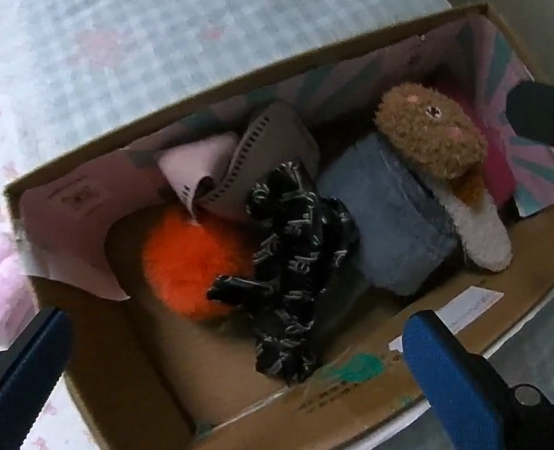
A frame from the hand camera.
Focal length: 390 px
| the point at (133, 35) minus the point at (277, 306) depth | 3.3 inches |
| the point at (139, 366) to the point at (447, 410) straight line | 7.7 inches |
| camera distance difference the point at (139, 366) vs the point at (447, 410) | 5.5 inches |
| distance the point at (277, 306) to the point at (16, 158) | 9.7 inches |
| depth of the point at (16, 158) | 10.7 inches |
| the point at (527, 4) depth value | 13.8 inches |
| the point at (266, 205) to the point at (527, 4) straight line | 17.1 inches |
